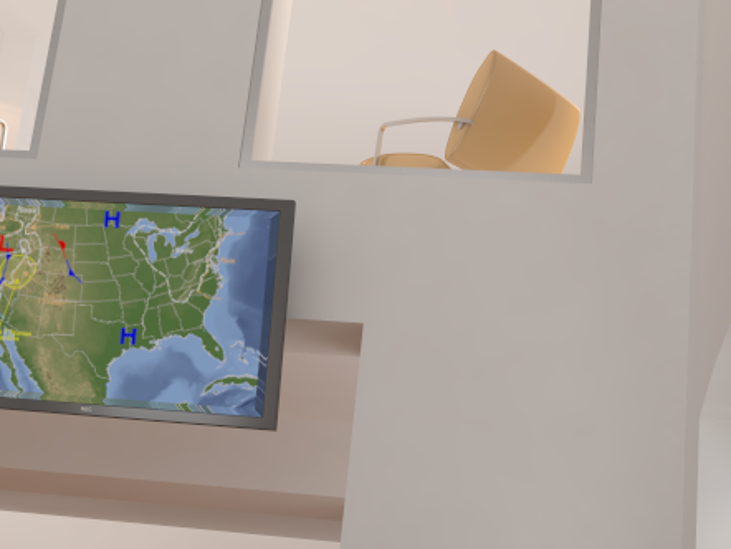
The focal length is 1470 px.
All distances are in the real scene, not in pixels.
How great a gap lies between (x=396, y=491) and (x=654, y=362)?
1.00m

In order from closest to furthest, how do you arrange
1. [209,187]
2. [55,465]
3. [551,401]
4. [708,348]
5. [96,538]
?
[708,348], [551,401], [209,187], [55,465], [96,538]

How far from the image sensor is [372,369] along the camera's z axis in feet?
17.2

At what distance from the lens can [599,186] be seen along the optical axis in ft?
18.0

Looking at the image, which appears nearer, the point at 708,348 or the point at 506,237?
the point at 708,348

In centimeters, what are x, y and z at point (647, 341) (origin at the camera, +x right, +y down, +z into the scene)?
(97, 24, 523)

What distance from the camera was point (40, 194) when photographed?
17.4 feet

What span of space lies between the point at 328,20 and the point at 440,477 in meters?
1.91

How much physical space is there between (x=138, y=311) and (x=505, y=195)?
1.41m

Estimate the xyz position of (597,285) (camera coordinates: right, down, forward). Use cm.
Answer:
(81, 4, 533)

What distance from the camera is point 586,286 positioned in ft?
17.5

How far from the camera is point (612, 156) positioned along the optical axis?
18.1 ft

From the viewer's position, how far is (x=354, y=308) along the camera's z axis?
534 cm

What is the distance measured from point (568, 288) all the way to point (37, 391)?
1.93 meters

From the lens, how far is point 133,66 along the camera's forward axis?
581 centimetres

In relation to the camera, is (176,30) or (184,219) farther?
(176,30)

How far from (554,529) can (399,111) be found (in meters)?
1.71

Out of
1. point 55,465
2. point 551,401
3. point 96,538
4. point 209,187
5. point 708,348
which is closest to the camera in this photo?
point 708,348

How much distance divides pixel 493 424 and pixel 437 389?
0.23 m

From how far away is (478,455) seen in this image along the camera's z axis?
5095mm

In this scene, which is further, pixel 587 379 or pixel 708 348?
pixel 587 379

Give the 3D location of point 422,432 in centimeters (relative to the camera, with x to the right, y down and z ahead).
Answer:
(20, 55, 514)

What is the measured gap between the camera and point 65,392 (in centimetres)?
518
